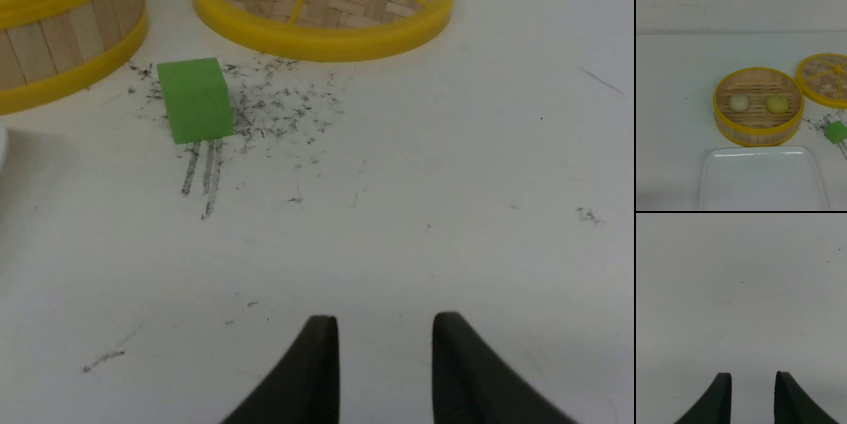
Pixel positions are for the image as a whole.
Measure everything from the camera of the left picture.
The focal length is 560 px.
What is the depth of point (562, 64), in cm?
42.2
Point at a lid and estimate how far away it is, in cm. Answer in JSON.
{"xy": [325, 13], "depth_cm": 43.4}
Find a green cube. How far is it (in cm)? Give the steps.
Position in the image: (195, 100)
Endpoints: (189, 60), (204, 140)
Apparent size = √((204 − 189)² + (140 − 60)²) = 81 px
Physical size ≈ 4.6 cm
Distance = focal length × physical size ÷ apparent size = 560 × 4.6 ÷ 81 = 31.8 cm
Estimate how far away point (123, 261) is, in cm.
26.6
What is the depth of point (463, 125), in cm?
36.0
